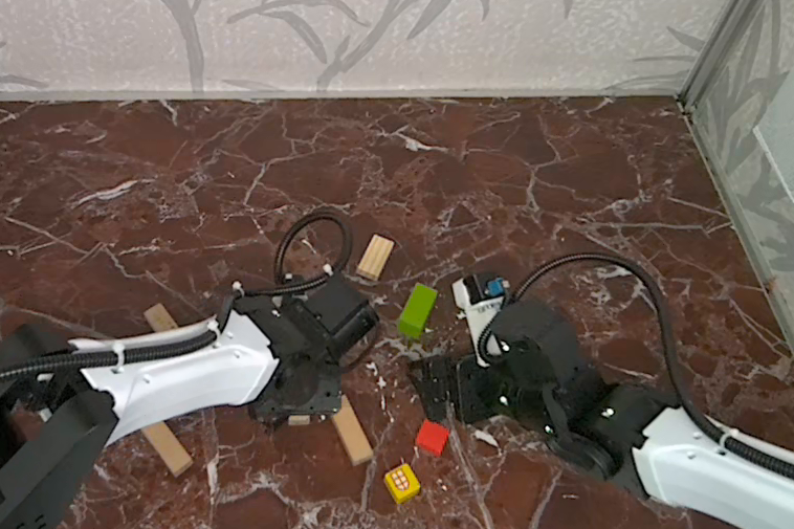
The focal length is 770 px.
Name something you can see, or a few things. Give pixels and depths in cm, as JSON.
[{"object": "green block", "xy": [417, 308], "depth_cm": 97.7}, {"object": "grooved wood block", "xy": [379, 248], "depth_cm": 104.2}, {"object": "yellow dice cube", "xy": [402, 483], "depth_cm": 83.9}]
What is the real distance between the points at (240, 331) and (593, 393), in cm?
31.5
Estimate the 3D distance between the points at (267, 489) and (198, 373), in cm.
36.8
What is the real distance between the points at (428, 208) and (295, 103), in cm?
28.5
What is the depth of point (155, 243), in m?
1.07
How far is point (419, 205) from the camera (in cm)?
110.8
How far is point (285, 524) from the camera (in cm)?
82.9
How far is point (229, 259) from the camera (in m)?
1.05
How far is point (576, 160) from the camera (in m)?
1.17
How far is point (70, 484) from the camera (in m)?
0.48
